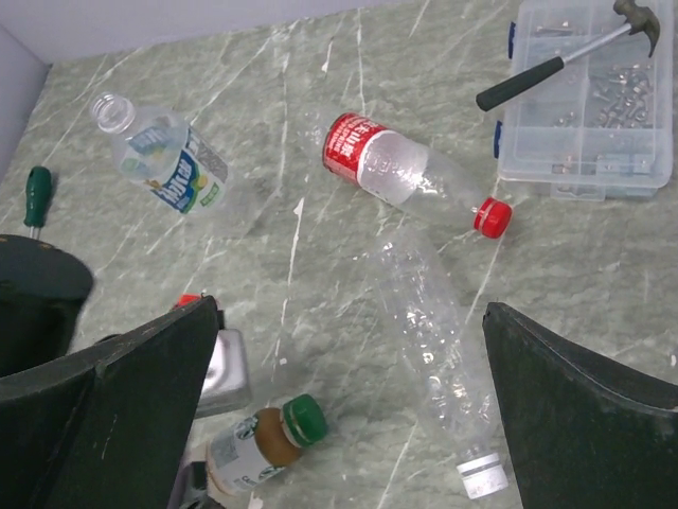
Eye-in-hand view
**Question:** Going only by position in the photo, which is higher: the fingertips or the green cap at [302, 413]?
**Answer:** The fingertips.

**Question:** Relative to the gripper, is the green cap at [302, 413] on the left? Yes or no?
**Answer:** Yes.

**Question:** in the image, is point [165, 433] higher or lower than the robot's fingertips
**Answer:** Lower.

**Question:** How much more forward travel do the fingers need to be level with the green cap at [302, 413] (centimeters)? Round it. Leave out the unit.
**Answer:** 6

